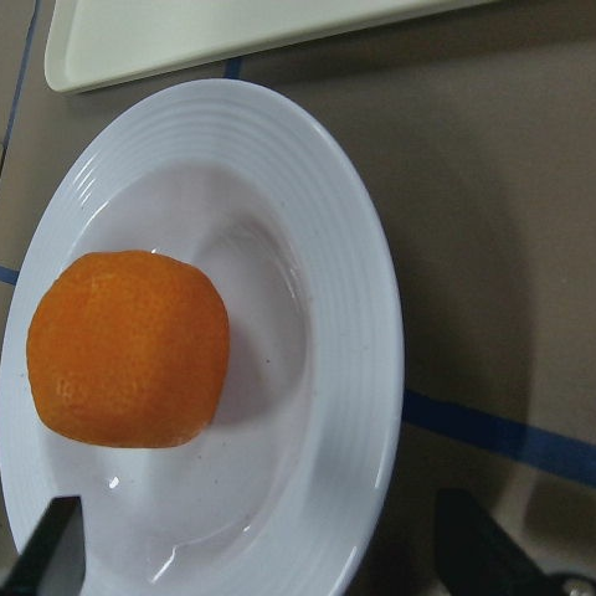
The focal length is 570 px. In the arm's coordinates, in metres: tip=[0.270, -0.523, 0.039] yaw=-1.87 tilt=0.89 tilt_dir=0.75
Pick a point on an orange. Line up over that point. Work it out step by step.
Orange: pixel (129, 338)
Spot straight below the gripper: (279, 508)
Error right in the image ≈ -0.029 m
Error up in the image ≈ 0.051 m
Image right, in the arm's axes = (cos(yaw), sin(yaw)) = (cos(-1.87), sin(-1.87)) = (-0.295, -0.956)
Image up, in the arm's axes = (-sin(yaw), cos(yaw)) = (0.956, -0.295)
Move = error right × image right + error up × image up = -0.029 × (-0.295, -0.956) + 0.051 × (0.956, -0.295) = (0.057, 0.013) m
New position = tip + move = (0.270, -0.523) + (0.057, 0.013) = (0.327, -0.510) m
Length of the move = √(0.057² + 0.013²) = 0.058 m
Lined up before the move (within 0.02 m)? 0.058 ≥ 0.02, so no
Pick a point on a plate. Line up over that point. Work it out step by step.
Plate: pixel (217, 176)
Spot straight below the gripper: (279, 508)
Error right in the image ≈ -0.020 m
Error up in the image ≈ 0.115 m
Image right, in the arm's axes = (cos(yaw), sin(yaw)) = (cos(-1.87), sin(-1.87)) = (-0.295, -0.956)
Image up, in the arm's axes = (-sin(yaw), cos(yaw)) = (0.956, -0.295)
Move = error right × image right + error up × image up = -0.020 × (-0.295, -0.956) + 0.115 × (0.956, -0.295) = (0.116, -0.015) m
New position = tip + move = (0.270, -0.523) + (0.116, -0.015) = (0.386, -0.538) m
Length of the move = √(0.116² + (-0.015)²) = 0.117 m
Lined up before the move (within 0.02 m)? 0.117 ≥ 0.02, so no
